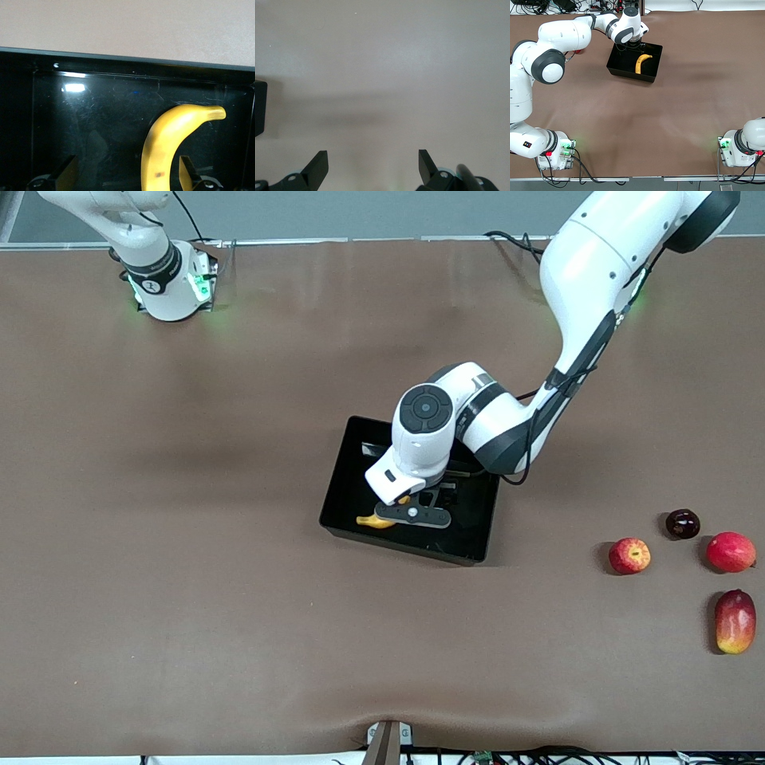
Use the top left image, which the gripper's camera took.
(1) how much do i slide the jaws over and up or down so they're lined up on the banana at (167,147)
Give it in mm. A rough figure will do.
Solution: The horizontal and vertical correction to target the banana at (167,147) is 42 millimeters right and 4 millimeters up.
